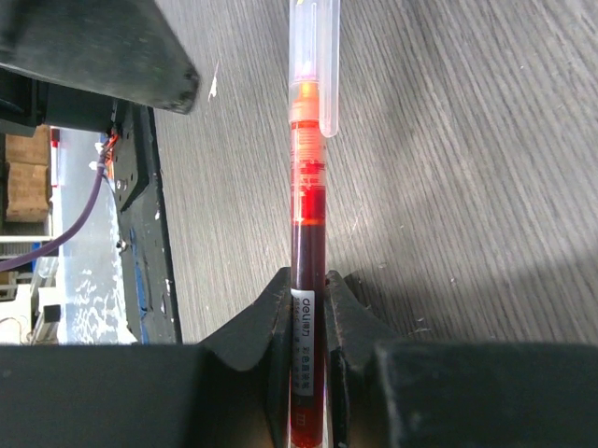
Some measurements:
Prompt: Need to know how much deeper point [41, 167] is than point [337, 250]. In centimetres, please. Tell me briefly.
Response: That's about 339.8 cm.

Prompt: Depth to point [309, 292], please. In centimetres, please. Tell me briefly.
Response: 10.9 cm.

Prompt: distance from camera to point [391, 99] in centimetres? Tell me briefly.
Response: Roughly 13.1 cm from the viewpoint.

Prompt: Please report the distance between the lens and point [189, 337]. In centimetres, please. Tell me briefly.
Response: Maybe 26.4 cm.

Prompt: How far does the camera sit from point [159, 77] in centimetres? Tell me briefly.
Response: It's 12.1 cm away.

